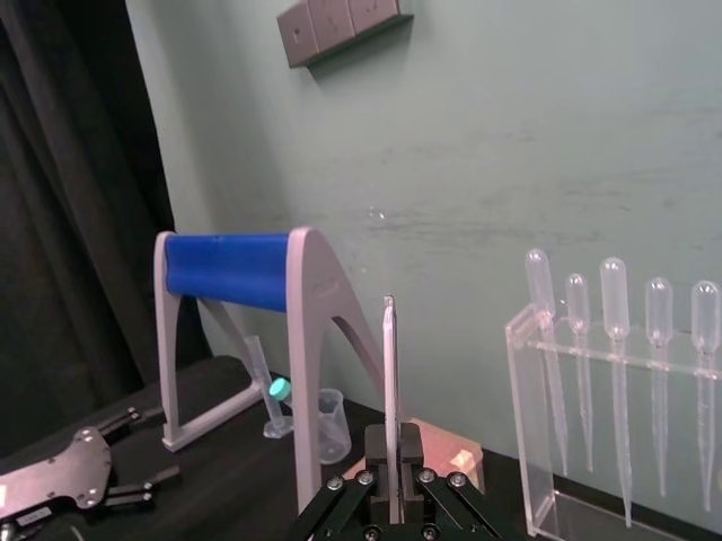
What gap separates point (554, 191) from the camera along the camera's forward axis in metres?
0.59

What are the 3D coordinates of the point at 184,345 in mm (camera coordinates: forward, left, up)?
(1188, 485, -182)

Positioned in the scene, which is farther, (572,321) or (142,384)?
(142,384)

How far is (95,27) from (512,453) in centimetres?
128.1

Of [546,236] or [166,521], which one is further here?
[546,236]

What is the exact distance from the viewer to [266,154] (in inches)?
39.48

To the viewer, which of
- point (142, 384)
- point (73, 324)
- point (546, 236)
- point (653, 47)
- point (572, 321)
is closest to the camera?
point (572, 321)

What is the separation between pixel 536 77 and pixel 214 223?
98.8 cm

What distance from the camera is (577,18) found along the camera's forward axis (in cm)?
50.4

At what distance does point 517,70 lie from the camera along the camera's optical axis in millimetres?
568

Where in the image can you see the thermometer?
(389,384)

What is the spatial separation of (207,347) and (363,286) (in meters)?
0.81

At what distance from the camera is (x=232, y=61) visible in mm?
966

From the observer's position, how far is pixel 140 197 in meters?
0.91

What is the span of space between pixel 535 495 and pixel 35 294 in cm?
107.2

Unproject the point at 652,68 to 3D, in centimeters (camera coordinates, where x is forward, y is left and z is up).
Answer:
(47.2, -30.8, 22.5)

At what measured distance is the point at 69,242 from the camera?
924mm

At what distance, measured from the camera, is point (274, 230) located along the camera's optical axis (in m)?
1.09
